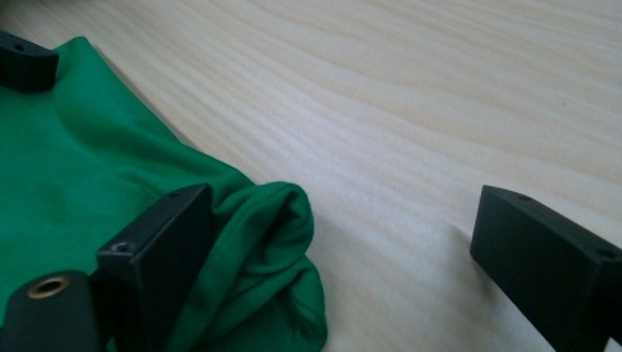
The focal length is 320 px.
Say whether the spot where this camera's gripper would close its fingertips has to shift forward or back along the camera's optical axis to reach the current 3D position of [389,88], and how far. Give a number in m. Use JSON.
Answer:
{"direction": "forward", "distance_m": 0.025}

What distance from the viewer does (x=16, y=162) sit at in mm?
112

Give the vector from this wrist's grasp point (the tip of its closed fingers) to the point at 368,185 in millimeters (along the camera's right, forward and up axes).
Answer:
(12, 1, 3)

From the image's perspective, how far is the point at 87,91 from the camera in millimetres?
129

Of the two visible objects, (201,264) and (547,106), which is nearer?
(201,264)

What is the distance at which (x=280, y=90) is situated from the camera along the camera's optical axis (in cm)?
14.1

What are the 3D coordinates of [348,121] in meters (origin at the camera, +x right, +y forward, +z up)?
(0.015, 0.130, 0.022)

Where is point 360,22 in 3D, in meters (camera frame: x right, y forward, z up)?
(0.025, 0.162, 0.078)

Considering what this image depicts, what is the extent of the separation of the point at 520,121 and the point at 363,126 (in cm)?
6.1

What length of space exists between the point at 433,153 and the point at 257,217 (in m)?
0.071

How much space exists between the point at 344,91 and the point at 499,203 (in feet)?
0.270

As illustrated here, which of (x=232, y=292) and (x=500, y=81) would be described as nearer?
(x=232, y=292)

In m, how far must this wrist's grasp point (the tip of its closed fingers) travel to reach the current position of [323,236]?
0.017

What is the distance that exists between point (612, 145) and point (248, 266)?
0.442ft

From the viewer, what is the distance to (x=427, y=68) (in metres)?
0.142

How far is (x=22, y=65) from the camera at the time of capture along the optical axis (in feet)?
0.424

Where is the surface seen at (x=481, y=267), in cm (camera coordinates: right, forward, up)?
(5.1, 9.5, -2.7)

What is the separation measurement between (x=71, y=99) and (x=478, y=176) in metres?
0.160

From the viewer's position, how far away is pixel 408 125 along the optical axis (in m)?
0.127

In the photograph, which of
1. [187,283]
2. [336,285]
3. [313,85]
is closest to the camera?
[187,283]

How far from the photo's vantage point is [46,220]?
98 millimetres

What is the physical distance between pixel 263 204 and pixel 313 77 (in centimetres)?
8.0

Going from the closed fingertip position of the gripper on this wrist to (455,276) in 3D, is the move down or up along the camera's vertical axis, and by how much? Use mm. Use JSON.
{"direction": "down", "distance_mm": 24}

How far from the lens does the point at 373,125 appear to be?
12.8 cm

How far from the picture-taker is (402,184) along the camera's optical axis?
11.3cm

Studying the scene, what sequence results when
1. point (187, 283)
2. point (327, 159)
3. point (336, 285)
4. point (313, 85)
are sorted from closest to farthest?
point (187, 283)
point (336, 285)
point (327, 159)
point (313, 85)

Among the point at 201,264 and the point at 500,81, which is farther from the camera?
the point at 500,81
